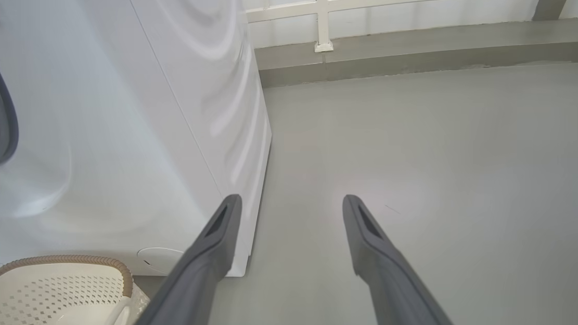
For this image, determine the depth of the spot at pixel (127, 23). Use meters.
Approximately 0.191 meters.

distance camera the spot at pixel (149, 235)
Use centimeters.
33.4 centimeters, roughly.

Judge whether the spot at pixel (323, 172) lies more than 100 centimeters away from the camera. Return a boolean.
False

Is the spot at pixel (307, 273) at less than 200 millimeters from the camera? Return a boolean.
False

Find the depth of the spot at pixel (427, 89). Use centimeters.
It's roughly 83.6 centimeters from the lens.

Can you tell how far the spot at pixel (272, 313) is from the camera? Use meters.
Roughly 0.386 meters.

